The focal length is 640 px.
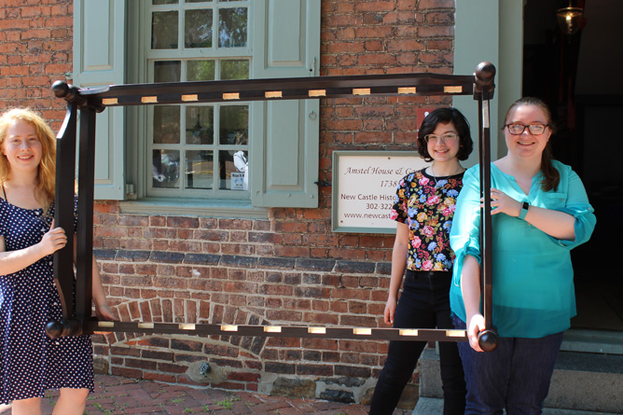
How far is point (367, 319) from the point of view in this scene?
424 centimetres

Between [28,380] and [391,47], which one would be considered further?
[391,47]

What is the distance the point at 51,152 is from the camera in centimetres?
282

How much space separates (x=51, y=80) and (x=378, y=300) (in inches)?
117

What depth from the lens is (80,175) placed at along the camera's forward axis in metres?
2.17

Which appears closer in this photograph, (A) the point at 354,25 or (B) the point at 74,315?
(B) the point at 74,315

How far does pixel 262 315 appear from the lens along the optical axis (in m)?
4.41

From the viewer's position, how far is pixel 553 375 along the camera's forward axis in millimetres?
3608

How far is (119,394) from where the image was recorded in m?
4.40

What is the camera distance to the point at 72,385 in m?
2.70

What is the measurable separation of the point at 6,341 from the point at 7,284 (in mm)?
236

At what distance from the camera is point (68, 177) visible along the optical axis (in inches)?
84.1

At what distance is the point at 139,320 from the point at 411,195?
2538 mm

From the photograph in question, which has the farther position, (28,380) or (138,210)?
(138,210)

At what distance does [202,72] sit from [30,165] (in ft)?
7.50

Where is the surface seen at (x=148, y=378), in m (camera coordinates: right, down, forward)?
(-1.21, 1.27, 4.71)

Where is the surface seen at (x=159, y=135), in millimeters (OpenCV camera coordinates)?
(-1177, -554, 4893)

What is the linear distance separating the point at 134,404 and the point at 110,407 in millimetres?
158

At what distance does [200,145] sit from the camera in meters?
4.81

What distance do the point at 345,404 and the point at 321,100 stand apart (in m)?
2.06

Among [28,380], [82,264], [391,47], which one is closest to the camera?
[82,264]

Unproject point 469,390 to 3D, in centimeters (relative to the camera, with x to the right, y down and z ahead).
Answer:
(61, 71, 248)

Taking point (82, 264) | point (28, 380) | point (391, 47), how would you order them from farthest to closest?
point (391, 47) → point (28, 380) → point (82, 264)
